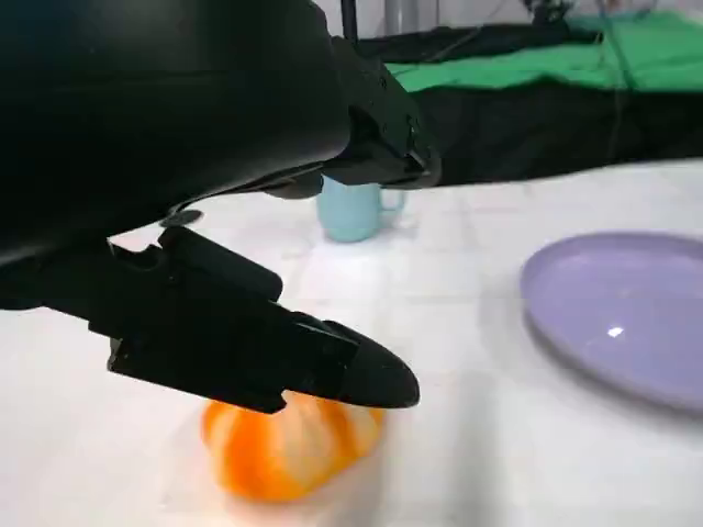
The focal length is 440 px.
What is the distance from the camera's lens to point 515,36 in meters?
1.007

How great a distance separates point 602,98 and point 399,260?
523 millimetres

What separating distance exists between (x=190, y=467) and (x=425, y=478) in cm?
14.0

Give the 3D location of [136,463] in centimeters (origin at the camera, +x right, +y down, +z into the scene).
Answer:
(-13.6, 12.3, 26.5)

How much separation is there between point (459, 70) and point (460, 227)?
0.447 m

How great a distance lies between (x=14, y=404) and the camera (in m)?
0.320

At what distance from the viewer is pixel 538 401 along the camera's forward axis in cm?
27.6

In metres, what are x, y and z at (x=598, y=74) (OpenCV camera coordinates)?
(0.398, -0.317, 0.707)

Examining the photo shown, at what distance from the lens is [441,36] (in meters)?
0.974

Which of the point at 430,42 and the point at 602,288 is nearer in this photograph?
the point at 602,288

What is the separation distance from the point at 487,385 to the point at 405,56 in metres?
0.804

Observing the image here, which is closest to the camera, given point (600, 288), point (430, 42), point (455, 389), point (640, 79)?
point (455, 389)

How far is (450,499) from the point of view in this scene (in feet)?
0.745

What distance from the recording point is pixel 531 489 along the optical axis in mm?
227

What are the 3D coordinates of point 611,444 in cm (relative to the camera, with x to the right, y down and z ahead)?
(14.5, 10.3, 24.4)

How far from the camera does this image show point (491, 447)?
0.251 meters

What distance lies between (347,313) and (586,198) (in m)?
0.346

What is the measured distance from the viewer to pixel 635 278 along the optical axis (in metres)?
0.357

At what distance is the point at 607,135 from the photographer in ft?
2.421

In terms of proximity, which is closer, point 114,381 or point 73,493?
point 73,493

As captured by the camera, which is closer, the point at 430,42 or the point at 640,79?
the point at 640,79

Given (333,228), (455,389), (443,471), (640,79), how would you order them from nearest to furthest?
1. (443,471)
2. (455,389)
3. (333,228)
4. (640,79)

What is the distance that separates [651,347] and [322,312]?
253 mm
